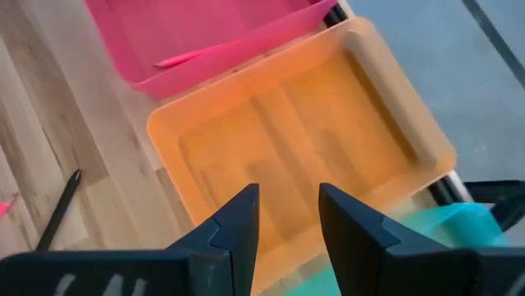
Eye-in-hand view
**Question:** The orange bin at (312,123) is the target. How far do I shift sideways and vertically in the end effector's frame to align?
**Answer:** Right by 43 mm, then down by 30 mm.

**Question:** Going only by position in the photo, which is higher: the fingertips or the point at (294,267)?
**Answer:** The fingertips.

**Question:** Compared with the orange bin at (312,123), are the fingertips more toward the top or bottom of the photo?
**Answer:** Bottom.

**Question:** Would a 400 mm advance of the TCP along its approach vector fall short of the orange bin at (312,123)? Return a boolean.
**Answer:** False

